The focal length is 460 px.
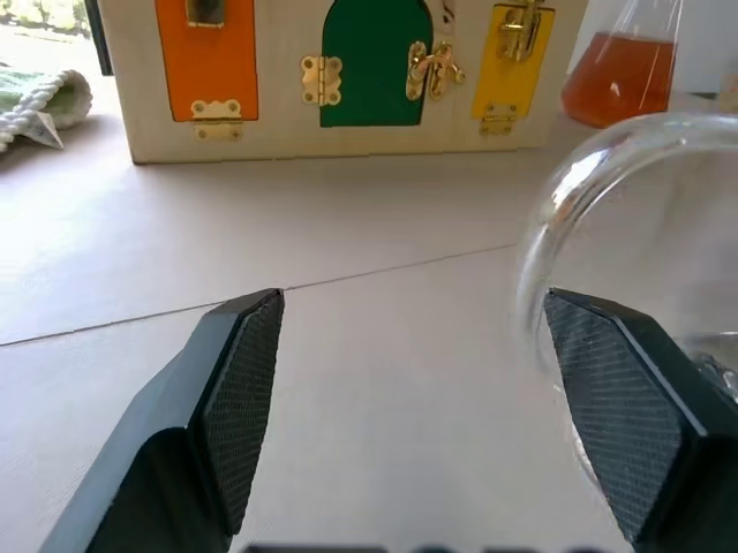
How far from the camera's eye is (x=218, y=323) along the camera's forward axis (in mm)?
78

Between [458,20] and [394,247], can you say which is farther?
[458,20]

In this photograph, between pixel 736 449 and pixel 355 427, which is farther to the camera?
pixel 355 427

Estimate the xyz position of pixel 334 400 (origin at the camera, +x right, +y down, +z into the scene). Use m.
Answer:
(-0.010, 0.036, 0.136)

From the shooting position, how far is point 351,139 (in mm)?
285

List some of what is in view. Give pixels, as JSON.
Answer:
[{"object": "glass", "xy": [623, 220]}]

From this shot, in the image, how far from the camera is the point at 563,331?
0.10 meters

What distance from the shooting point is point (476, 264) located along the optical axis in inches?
7.91

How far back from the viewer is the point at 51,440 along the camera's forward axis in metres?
0.12

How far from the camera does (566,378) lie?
0.10 m

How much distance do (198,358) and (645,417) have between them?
0.07 m

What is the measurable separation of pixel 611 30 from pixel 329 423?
0.41 m

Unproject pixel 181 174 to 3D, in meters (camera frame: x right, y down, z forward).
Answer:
(-0.104, -0.059, 0.251)

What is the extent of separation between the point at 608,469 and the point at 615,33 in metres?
0.42

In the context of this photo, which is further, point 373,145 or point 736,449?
point 373,145

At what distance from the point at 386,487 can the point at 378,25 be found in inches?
9.41

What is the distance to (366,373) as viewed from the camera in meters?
0.15

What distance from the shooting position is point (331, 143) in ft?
0.93
